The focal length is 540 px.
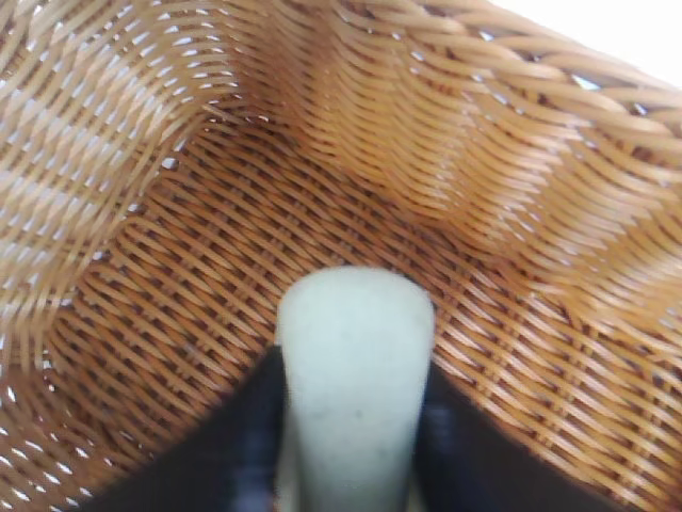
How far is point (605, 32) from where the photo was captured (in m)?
0.222

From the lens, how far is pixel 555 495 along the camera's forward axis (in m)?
0.075

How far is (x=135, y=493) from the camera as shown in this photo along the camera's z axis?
71mm

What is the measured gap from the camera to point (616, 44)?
0.222 m

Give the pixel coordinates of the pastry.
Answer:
(354, 372)
